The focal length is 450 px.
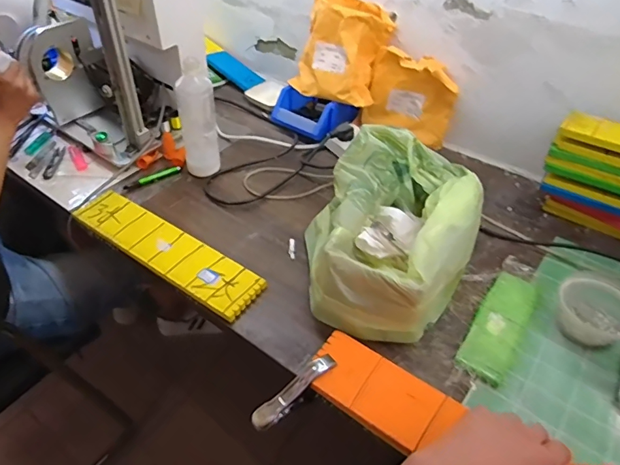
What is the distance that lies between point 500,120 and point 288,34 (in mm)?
493

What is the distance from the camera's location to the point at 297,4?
37.82 inches

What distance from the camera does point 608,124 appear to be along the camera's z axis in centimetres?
69.9

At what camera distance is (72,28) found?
2.677 feet

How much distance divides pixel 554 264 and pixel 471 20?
0.423 metres

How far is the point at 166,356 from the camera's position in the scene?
45.76 inches

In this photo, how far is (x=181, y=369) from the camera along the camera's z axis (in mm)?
1170

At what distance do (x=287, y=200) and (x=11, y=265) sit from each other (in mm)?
524

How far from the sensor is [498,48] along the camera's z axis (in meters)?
0.775

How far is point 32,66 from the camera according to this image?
783 mm

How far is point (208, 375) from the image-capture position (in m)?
1.191

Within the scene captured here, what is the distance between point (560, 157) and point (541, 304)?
243 millimetres

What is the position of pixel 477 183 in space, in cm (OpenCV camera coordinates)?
(24.6, -7.3, 67.6)

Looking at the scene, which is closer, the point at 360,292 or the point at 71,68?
the point at 360,292

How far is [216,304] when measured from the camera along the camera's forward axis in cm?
60.4

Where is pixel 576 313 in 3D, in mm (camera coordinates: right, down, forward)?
(360, 109, 630)

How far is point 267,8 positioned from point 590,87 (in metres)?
0.656

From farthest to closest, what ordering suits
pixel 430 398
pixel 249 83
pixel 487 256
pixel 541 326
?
1. pixel 249 83
2. pixel 487 256
3. pixel 541 326
4. pixel 430 398

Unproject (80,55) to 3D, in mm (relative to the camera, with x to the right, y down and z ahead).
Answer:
(-451, -346, 847)

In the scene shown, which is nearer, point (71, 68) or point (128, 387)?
point (71, 68)

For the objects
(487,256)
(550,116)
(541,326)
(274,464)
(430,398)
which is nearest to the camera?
(430,398)

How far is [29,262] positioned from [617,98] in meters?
1.037

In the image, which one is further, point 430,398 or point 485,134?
point 485,134
